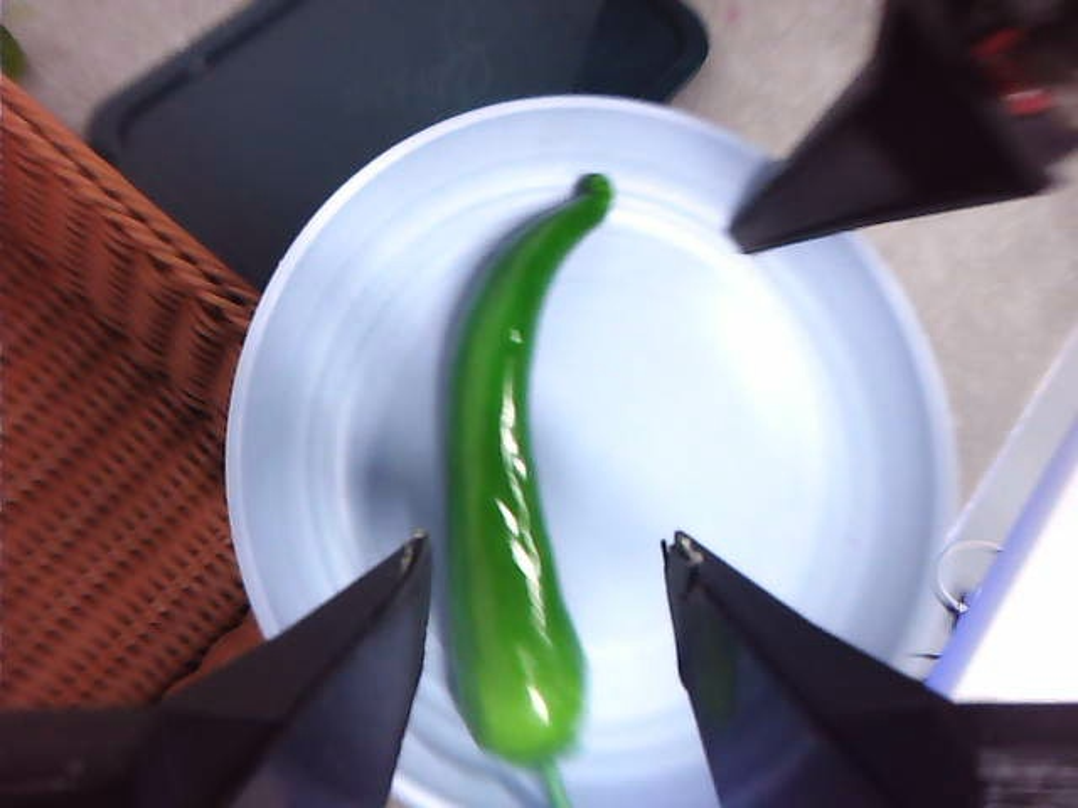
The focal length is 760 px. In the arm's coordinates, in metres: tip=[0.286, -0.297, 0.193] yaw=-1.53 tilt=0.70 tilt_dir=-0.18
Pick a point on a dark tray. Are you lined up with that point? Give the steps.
Dark tray: at (245, 130)
Where the gripper would land if it went straight down: (503, 595)
Gap right in the image ≈ -0.105 m
Gap up in the image ≈ 0.205 m
Image right, in the arm's axes = (cos(yaw), sin(yaw)) = (cos(-1.53), sin(-1.53)) = (0.041, -0.999)
Image up, in the arm's axes = (-sin(yaw), cos(yaw)) = (0.999, 0.041)
Move = gap right × image right + gap up × image up = -0.105 × (0.041, -0.999) + 0.205 × (0.999, 0.041) = (0.200, 0.113) m
Goal = tip + move = (0.286, -0.297) + (0.200, 0.113) = (0.486, -0.184) m
Length of the move = √(0.200² + 0.113²) = 0.230 m
Lined up (within 0.02 m)? 0.230 ≥ 0.02, so no
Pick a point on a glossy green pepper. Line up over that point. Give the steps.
Glossy green pepper: at (517, 657)
Where the gripper would land if it went straight down: (503, 595)
Gap right in the image ≈ 0.004 m
Gap up in the image ≈ -0.015 m
Image right, in the arm's axes = (cos(yaw), sin(yaw)) = (cos(-1.53), sin(-1.53)) = (0.041, -0.999)
Image up, in the arm's axes = (-sin(yaw), cos(yaw)) = (0.999, 0.041)
Move = gap right × image right + gap up × image up = 0.004 × (0.041, -0.999) + (-0.015) × (0.999, 0.041) = (-0.015, -0.005) m
Goal = tip + move = (0.286, -0.297) + (-0.015, -0.005) = (0.271, -0.302) m
Length of the move = √((-0.015)² + (-0.005)²) = 0.016 m
Lined up to begin with (within 0.02 m)? 0.016 < 0.02, so yes
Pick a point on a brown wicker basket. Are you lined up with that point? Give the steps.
Brown wicker basket: at (122, 318)
Where the gripper would land if it went straight down: (503, 595)
Gap right in the image ≈ -0.136 m
Gap up in the image ≈ 0.108 m
Image right, in the arm's axes = (cos(yaw), sin(yaw)) = (cos(-1.53), sin(-1.53)) = (0.041, -0.999)
Image up, in the arm's axes = (-sin(yaw), cos(yaw)) = (0.999, 0.041)
Move = gap right × image right + gap up × image up = -0.136 × (0.041, -0.999) + 0.108 × (0.999, 0.041) = (0.102, 0.140) m
Goal = tip + move = (0.286, -0.297) + (0.102, 0.140) = (0.388, -0.157) m
Length of the move = √(0.102² + 0.140²) = 0.173 m
Lined up (within 0.02 m)? 0.173 ≥ 0.02, so no
